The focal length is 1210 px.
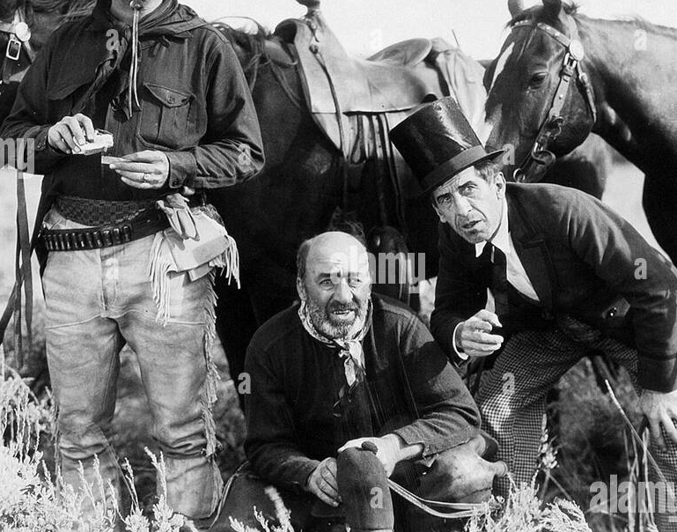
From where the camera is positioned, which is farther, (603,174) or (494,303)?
(603,174)

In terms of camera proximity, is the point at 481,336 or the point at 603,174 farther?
the point at 603,174

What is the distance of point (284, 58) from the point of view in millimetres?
5045

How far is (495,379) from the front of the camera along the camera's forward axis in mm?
4618

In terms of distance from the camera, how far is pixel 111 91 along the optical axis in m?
4.43

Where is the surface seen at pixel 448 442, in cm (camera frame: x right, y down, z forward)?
(39, 62, 421)

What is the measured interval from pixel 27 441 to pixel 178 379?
87 centimetres

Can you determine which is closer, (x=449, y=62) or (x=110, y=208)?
(x=110, y=208)

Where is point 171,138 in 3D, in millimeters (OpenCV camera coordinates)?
(-599, -455, 4374)

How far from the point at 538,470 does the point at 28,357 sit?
215 centimetres

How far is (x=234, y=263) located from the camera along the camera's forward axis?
14.9 ft

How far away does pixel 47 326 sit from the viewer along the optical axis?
14.7ft

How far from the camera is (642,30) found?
494cm

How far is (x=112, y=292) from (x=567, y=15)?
6.82 feet

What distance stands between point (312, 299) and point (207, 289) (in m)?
0.44

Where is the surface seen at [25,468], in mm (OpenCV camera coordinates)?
(-1154, 747, 4476)

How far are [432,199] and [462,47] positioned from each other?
1.21 meters

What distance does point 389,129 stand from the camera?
5.05 metres

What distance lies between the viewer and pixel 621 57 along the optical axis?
4.87m

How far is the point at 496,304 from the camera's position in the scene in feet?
14.7

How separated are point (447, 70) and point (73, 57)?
5.33ft
